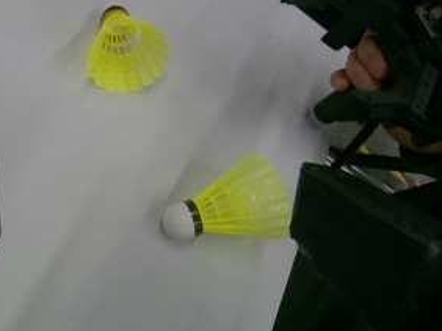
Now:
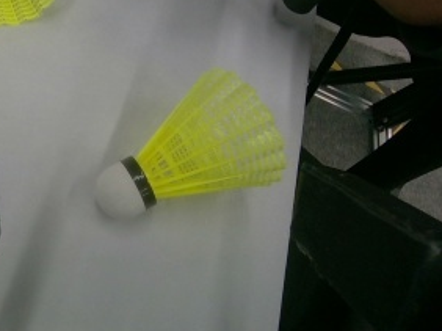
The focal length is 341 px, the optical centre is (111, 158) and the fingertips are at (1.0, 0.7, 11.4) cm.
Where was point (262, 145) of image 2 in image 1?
[279, 211]
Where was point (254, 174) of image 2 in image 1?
[270, 229]
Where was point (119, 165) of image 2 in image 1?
[182, 203]
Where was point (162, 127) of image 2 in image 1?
[214, 185]
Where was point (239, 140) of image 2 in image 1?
[264, 205]
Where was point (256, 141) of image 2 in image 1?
[275, 208]
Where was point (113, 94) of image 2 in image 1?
[181, 154]
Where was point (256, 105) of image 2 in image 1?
[279, 185]
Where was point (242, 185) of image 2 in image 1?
[261, 235]
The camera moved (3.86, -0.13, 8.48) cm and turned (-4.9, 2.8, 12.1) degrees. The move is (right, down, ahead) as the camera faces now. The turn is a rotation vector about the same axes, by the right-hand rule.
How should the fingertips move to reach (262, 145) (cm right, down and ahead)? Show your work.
Match in image 1: (279, 211)
Lens distortion: small
Corrected for the turn = (279, 211) rotated by (4.9, -2.8, -12.1) degrees = (262, 147)
Disparity in y = 147 − 145 = 2 px, too small to triangulate
Estimated depth ≈ 14.5 cm
Right of the camera = (x − centre x) × depth / focal length = (262 − 111) × 14.5 / 341 = 6.4 cm
Down from the camera = (y − centre y) × depth / focal length = (145 − 158) × 14.5 / 341 = -0.6 cm
Offset = (right, down, depth) − fingertips = (6.4, -0.6, 14.5) − (1.0, 0.7, 11.4) = (5.4, -1.3, 3.1) cm
If I closed now, would that point be between the fingertips? no
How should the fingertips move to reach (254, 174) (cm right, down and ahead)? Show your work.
Match in image 1: (270, 229)
Lens distortion: small
Corrected for the turn = (270, 229) rotated by (4.9, -2.8, -12.1) degrees = (257, 166)
Disparity in y = 166 − 174 = -8 px, too small to triangulate
Estimated depth ≈ 15.1 cm
Right of the camera = (x − centre x) × depth / focal length = (254 − 111) × 15.1 / 341 = 6.3 cm
Down from the camera = (y − centre y) × depth / focal length = (174 − 158) × 15.1 / 341 = 0.7 cm
Offset = (right, down, depth) − fingertips = (6.3, 0.7, 15.1) − (1.0, 0.7, 11.4) = (5.3, 0.0, 3.7) cm
If I closed now, would that point be between the fingertips? no
